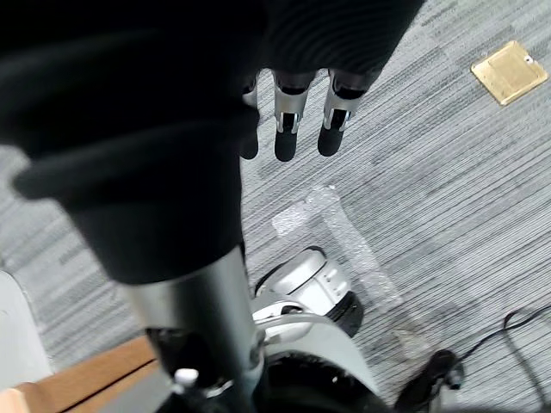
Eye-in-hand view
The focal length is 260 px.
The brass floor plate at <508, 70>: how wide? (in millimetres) 128
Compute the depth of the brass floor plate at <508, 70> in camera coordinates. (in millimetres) 620
